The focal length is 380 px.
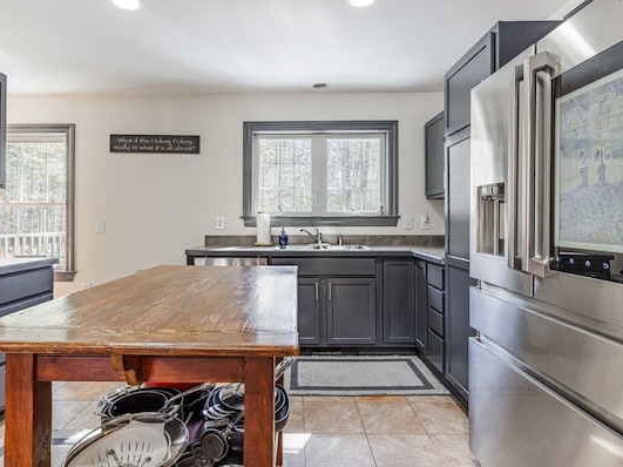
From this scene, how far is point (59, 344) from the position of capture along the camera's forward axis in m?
0.78

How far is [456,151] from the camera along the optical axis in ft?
7.45

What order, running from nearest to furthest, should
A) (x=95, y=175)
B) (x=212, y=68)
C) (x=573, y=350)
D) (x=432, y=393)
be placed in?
1. (x=573, y=350)
2. (x=432, y=393)
3. (x=212, y=68)
4. (x=95, y=175)

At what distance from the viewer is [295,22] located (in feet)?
7.94

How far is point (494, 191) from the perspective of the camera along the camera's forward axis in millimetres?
1581

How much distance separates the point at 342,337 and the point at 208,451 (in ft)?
7.07

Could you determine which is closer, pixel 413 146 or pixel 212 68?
pixel 212 68

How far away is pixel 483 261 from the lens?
1654 mm

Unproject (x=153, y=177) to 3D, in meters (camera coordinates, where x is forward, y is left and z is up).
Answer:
(3.73, 1.59, 0.56)

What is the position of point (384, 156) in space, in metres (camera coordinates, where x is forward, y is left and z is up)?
(3.86, -0.73, 0.78)

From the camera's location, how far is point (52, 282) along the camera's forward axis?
8.16 feet

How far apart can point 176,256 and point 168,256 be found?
84 millimetres

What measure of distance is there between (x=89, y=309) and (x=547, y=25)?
2205mm

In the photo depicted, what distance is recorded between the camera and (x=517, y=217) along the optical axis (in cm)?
135

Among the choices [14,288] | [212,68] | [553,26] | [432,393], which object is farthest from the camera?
[212,68]

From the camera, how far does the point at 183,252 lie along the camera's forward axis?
3777 millimetres

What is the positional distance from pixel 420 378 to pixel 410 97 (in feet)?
8.46

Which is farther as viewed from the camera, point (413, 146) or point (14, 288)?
point (413, 146)

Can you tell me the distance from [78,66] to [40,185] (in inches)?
55.1

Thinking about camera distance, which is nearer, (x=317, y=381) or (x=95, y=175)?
(x=317, y=381)

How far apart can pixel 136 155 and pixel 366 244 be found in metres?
2.46

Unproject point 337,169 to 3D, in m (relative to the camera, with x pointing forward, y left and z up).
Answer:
(3.88, -0.26, 0.65)

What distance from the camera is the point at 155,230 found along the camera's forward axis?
12.3 ft
